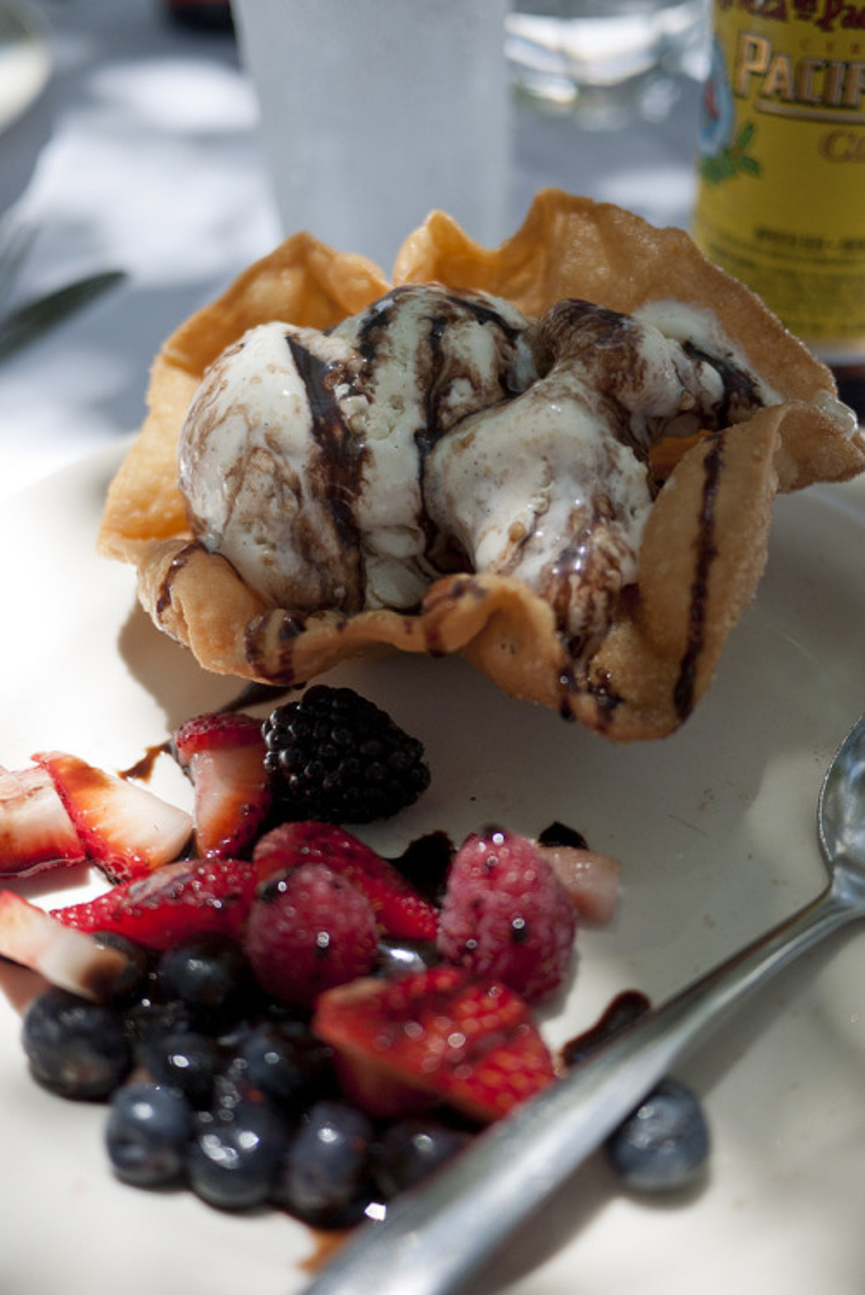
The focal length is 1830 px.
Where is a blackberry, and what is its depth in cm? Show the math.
Location: (341, 758)
Opposite edges: (262, 730), (426, 787)
Size in the image = √((426 - 262)² + (787 - 730)²) = 174 px
Real size ≈ 2.6 cm
Depth = focal length × real size / size in the image = 1830 × 2.6 / 174 = 27.3 cm
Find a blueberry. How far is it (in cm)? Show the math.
Location: (327, 1166)
Opposite edges: (315, 1224), (341, 1102)
Size in the image = √((341 - 315)² + (1224 - 1102)²) = 125 px
Real size ≈ 1.6 cm
Depth = focal length × real size / size in the image = 1830 × 1.6 / 125 = 23.4 cm
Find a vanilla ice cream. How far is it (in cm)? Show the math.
Location: (450, 446)
Opposite edges: (180, 483), (772, 400)
Size in the image = √((772 - 180)² + (483 - 400)²) = 598 px
Real size ≈ 9.5 cm
Depth = focal length × real size / size in the image = 1830 × 9.5 / 598 = 29.1 cm
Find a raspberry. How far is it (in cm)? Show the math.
Location: (507, 915)
Opposite edges: (473, 835), (544, 996)
Size in the image = √((544 - 473)² + (996 - 835)²) = 176 px
Real size ≈ 2.4 cm
Depth = focal length × real size / size in the image = 1830 × 2.4 / 176 = 25.0 cm
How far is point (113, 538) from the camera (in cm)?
31.4
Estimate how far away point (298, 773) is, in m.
0.277
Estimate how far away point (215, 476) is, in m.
0.294
